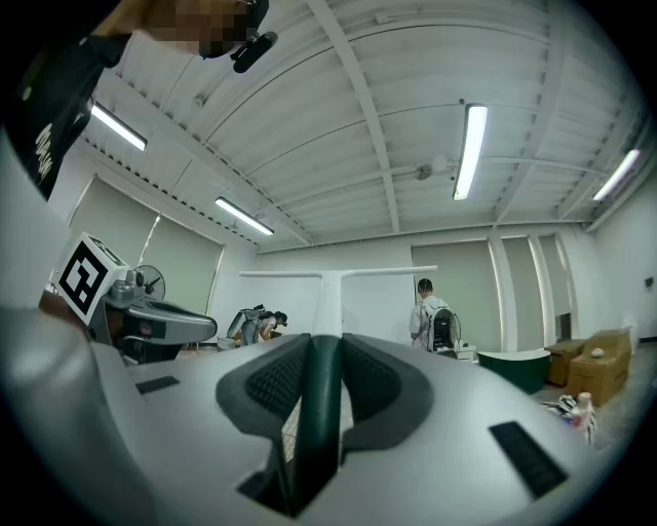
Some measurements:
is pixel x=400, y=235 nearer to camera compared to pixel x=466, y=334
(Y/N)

N.

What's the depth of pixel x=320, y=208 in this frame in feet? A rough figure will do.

About 8 ft.

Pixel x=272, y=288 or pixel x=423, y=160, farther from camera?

Pixel x=272, y=288.

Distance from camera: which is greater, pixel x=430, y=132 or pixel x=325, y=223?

Pixel x=325, y=223.

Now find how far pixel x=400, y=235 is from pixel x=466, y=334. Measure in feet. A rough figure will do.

About 7 ft.

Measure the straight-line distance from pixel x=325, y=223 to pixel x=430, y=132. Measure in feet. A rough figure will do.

About 7 ft.

